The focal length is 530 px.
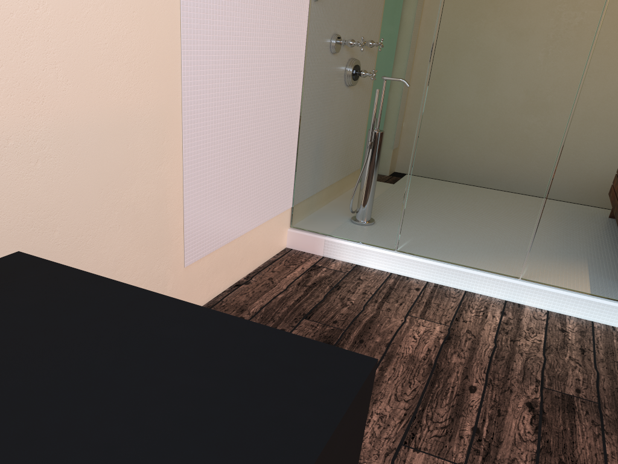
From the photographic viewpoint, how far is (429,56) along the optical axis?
2608 millimetres

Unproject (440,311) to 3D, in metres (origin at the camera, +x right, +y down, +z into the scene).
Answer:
(0.66, 0.29, 2.70)

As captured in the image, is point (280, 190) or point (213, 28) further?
point (280, 190)

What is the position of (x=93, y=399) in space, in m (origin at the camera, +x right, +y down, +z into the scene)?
(-0.29, 0.20, 0.73)

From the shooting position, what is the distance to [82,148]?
5.35ft

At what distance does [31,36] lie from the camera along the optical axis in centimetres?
139

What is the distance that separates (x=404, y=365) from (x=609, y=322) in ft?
3.98

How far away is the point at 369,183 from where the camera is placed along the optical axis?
2.96m

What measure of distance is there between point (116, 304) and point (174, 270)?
4.32 feet

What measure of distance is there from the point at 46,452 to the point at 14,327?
308 millimetres

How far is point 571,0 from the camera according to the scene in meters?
2.30

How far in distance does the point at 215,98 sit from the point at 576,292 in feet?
6.61

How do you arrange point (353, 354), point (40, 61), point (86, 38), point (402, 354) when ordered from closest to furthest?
point (353, 354) → point (40, 61) → point (86, 38) → point (402, 354)

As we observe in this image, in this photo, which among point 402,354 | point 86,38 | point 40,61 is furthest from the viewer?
point 402,354

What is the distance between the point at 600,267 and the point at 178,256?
202cm

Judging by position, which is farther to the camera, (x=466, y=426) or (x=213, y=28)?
(x=213, y=28)

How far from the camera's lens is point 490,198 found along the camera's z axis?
2723 millimetres

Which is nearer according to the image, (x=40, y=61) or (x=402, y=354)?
(x=40, y=61)

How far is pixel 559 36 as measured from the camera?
236 centimetres

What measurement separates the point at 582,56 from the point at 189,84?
5.58ft

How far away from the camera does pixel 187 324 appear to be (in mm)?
917

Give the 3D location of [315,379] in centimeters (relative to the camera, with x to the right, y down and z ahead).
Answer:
(1, 19, 81)

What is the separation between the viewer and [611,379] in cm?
227
